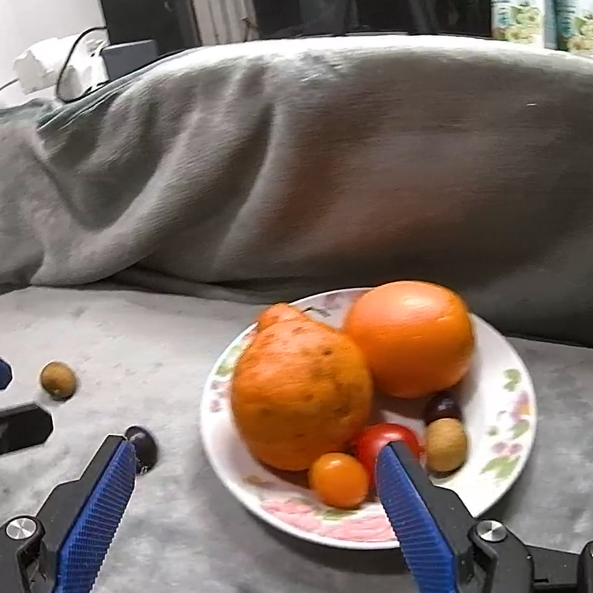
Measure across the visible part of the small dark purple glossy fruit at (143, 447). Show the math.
Real span ≈ 2.7 cm
Opposite edges: (135, 425), (151, 469)
Span in the image = √((151 - 135)² + (469 - 425)²) = 47 px
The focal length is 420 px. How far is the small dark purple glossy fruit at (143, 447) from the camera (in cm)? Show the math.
Depth = focal length × real span / span in the image = 420 × 2.7 / 47 = 24.1 cm
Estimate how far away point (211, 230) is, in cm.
32.1
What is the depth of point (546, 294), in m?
0.23
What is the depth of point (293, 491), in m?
0.19
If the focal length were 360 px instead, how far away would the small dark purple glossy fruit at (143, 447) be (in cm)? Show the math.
Depth = focal length × real span / span in the image = 360 × 2.7 / 47 = 20.7 cm
